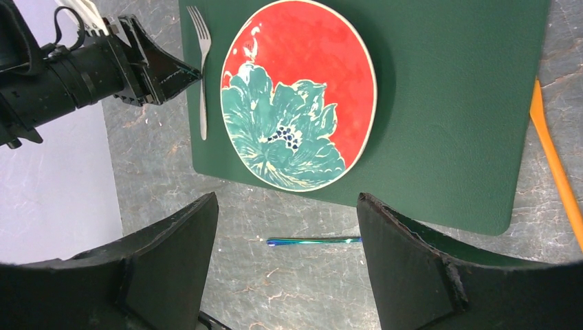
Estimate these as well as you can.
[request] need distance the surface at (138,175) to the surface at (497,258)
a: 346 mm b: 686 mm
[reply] b
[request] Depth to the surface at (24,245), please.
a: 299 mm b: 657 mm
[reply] b
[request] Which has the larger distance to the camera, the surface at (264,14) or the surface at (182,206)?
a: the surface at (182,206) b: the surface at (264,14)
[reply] a
